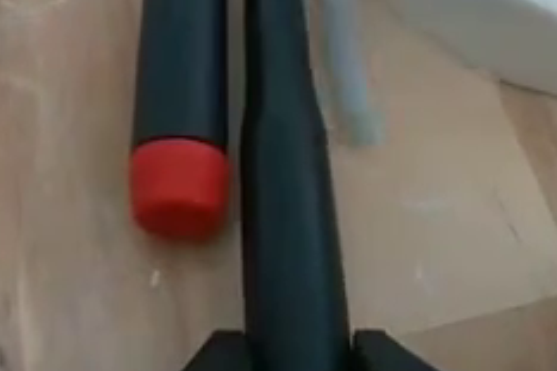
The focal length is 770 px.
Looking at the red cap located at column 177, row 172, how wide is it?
The red cap located at column 177, row 172: about 1.2 cm.
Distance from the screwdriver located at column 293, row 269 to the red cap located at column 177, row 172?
It's about 1.8 cm.
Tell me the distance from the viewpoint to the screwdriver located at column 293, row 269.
It's 9.2 cm away.
